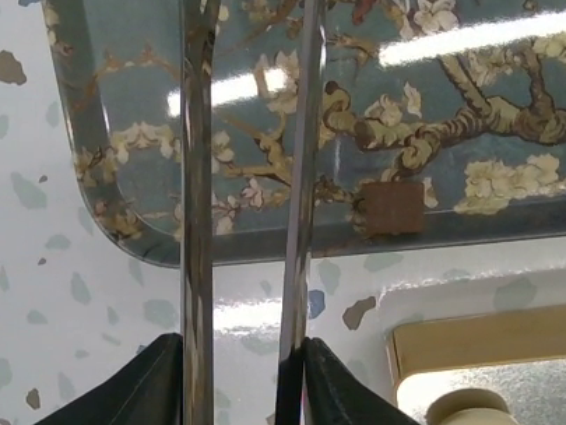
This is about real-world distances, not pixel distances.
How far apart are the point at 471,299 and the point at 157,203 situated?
0.151 metres

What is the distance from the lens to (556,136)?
22.6 cm

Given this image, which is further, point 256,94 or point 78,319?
point 78,319

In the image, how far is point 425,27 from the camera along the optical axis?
22.5cm

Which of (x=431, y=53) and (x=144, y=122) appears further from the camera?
(x=144, y=122)

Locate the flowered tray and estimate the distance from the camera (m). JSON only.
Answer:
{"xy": [116, 84], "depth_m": 0.248}

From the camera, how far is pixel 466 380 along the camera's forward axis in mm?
251

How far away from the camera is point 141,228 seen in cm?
25.4

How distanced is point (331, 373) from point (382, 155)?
0.471ft

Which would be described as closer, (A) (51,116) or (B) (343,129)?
(B) (343,129)

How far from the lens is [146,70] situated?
24.5 centimetres

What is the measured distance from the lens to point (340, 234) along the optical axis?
0.240 m

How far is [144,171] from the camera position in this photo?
9.96 inches

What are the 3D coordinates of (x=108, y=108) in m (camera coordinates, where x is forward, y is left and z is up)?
(0.251, 0.080, 0.047)

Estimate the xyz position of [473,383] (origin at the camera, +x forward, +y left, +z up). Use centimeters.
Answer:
(25.1, -8.9, -8.0)

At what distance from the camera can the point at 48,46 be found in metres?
0.254

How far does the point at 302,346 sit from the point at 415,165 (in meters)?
0.126

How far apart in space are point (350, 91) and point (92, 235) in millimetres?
140
